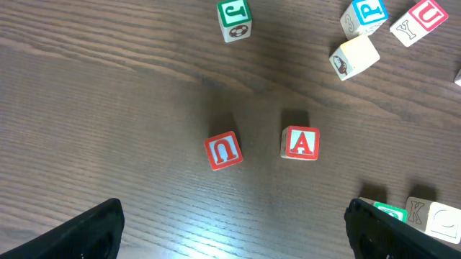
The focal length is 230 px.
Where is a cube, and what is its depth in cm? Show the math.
Location: (356, 55)
Edges: (346, 43), (362, 71)
Apparent size = sqrt((362 - 346)^2 + (71 - 43)^2) = 32 px
Real size ≈ 3.2 cm
Distance from the camera = focal length * real size / apparent size = 230 * 3.2 / 32 = 23.0 cm
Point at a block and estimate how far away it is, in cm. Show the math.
Location: (234, 14)
Edges: (220, 23), (250, 15)
Apparent size = sqrt((250 - 220)^2 + (23 - 15)^2) = 31 px
Real size ≈ 3.2 cm
Distance from the camera = focal length * real size / apparent size = 230 * 3.2 / 31 = 23.7 cm
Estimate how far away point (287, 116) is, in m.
0.25
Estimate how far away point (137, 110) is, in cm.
25.6
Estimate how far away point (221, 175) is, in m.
0.24
